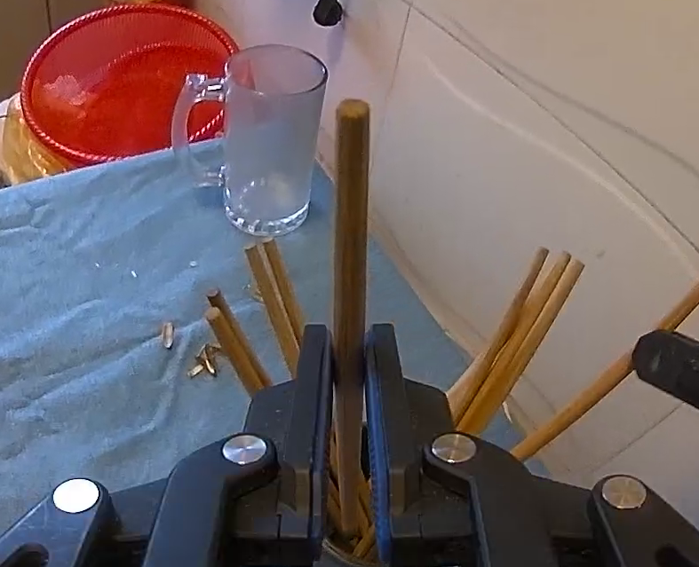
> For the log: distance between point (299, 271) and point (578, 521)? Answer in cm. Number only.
40.3
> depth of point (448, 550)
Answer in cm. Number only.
7.2
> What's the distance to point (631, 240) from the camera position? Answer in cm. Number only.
38.8
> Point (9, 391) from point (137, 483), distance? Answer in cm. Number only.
12.0
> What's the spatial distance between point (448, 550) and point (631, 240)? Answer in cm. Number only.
38.4
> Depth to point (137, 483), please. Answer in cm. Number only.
32.7
